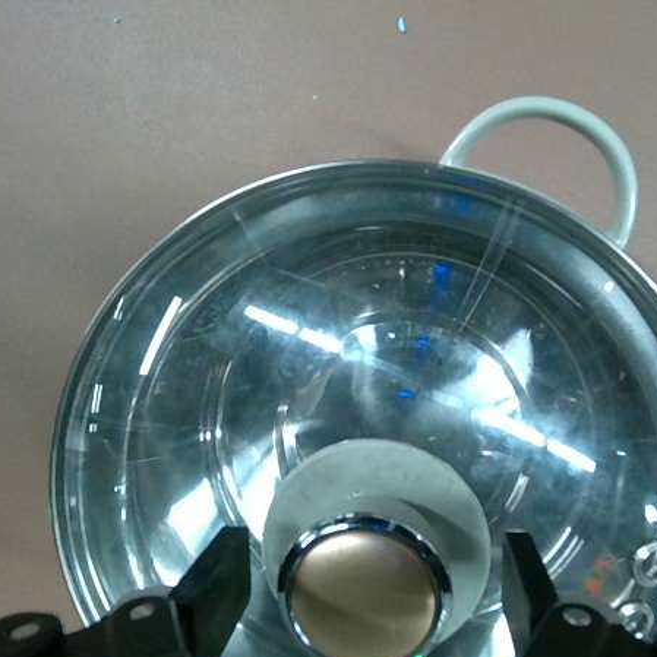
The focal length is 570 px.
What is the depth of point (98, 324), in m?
0.19
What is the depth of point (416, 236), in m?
0.21
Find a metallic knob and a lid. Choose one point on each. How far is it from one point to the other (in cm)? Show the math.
Metallic knob: at (365, 587), depth ~ 14.2 cm
Lid: at (379, 337), depth ~ 24.6 cm
Gap in the image plane ~ 6.6 cm
Depth gap = 24.6 - 14.2 = 10.4 cm
Distance = sqrt(gap in the image plane**2 + depth gap**2) = sqrt(6.6**2 + 10.4**2) = 12.3 cm
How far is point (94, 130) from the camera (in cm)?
32.2
